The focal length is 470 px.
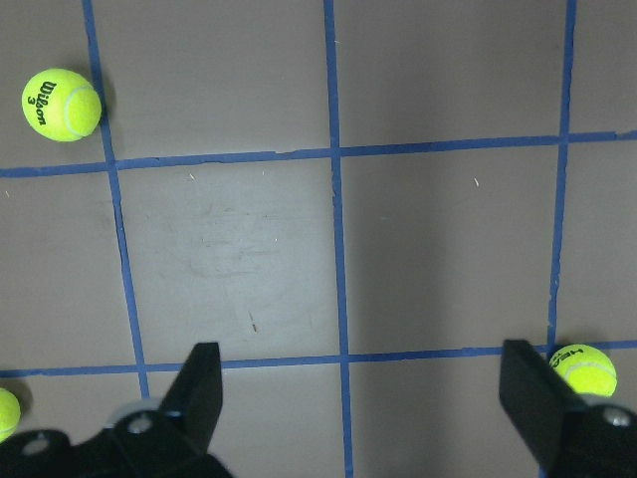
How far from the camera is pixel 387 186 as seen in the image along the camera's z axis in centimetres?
49.8

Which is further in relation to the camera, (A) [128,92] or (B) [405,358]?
(B) [405,358]

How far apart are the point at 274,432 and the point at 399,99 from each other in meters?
0.413

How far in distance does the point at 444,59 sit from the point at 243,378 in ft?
1.367

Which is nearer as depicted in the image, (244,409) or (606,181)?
(606,181)

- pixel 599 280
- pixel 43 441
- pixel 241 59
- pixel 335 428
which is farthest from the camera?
pixel 335 428

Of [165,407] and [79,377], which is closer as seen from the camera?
[165,407]

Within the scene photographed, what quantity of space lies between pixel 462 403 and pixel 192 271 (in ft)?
1.157

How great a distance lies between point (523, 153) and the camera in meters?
0.491

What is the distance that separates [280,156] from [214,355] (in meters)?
0.375

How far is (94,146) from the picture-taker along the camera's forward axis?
48.9 cm

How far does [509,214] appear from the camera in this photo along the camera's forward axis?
19.89 inches

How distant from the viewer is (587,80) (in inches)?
18.67

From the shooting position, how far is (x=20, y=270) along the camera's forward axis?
51.9cm

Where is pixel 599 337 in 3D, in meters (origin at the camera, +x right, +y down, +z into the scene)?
(0.316, 0.115, 0.537)

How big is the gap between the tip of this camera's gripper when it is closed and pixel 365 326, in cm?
38.1

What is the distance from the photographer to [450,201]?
1.647 ft

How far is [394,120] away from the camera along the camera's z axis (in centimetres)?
48.3

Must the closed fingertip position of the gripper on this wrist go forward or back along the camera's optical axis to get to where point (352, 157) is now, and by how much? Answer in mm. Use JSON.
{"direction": "forward", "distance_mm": 332}

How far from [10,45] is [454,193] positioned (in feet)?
1.576

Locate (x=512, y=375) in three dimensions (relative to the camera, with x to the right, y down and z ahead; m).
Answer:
(0.054, 0.040, 0.135)

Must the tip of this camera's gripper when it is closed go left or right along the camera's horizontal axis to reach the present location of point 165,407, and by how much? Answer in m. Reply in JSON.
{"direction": "left", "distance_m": 0.049}

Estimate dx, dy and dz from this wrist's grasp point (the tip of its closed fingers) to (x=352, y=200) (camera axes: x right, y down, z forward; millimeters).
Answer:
(17, -78, 342)

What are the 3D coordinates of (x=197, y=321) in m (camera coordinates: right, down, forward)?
(-0.148, 0.096, 0.533)

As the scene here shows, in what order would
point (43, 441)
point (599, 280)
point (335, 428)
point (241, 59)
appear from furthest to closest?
1. point (335, 428)
2. point (599, 280)
3. point (241, 59)
4. point (43, 441)

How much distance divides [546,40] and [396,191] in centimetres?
21.1

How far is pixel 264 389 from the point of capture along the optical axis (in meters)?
0.552
